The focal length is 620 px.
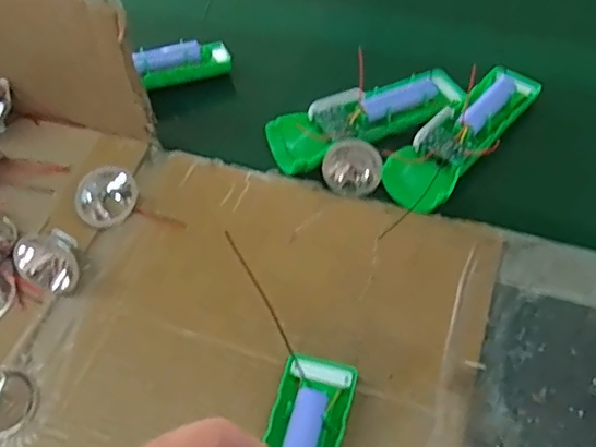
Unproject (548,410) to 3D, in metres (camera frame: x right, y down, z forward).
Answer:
(0.144, 0.108, 0.354)

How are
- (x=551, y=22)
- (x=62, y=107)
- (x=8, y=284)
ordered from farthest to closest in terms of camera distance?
(x=551, y=22) → (x=62, y=107) → (x=8, y=284)

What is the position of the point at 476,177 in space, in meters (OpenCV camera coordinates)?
(0.188, -0.049, 0.647)

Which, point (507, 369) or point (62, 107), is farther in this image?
point (62, 107)

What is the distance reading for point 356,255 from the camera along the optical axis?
42.0 centimetres

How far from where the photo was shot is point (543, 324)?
14.99 inches

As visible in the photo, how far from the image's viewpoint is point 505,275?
399 mm

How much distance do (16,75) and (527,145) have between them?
470 mm

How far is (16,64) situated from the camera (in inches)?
17.52

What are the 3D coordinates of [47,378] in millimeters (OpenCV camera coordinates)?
(-153, 95, 377)

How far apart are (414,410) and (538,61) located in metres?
0.41

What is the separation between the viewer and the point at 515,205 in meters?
0.62

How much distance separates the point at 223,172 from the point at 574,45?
0.38 meters

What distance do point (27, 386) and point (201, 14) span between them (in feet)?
1.73

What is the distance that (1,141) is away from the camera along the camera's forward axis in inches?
18.79

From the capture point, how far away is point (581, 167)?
1.922ft

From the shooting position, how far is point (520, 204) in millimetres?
620

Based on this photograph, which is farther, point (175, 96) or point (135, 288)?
point (175, 96)

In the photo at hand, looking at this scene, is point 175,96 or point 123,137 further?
point 175,96

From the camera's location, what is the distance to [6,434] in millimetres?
357

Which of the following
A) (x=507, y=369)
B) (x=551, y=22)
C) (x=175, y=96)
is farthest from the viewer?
(x=551, y=22)

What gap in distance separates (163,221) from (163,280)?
0.05 meters

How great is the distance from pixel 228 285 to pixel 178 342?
5.0 centimetres
